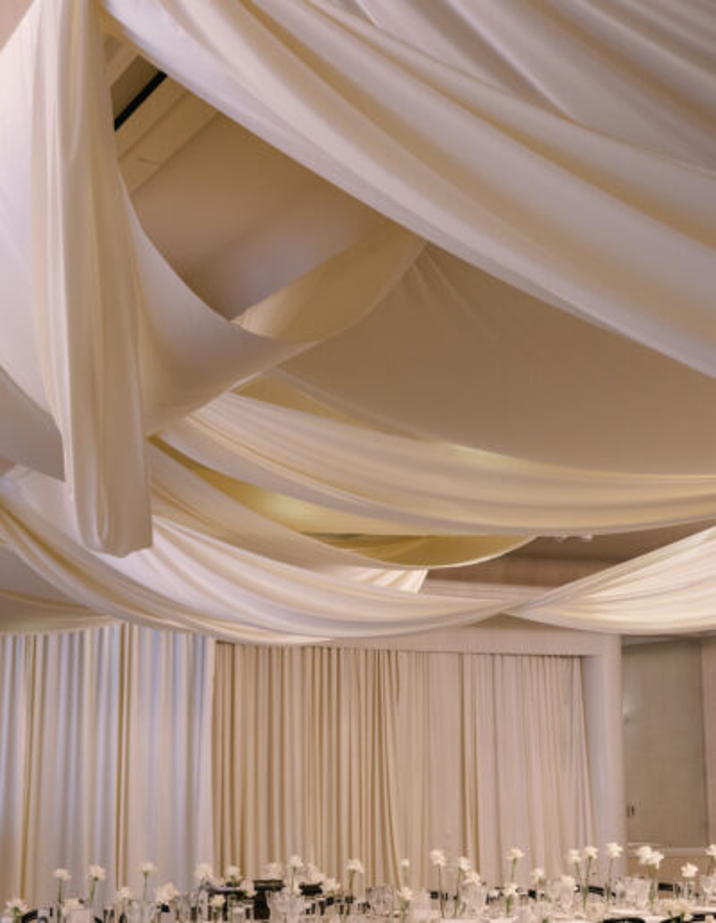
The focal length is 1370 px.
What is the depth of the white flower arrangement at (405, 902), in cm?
800.8
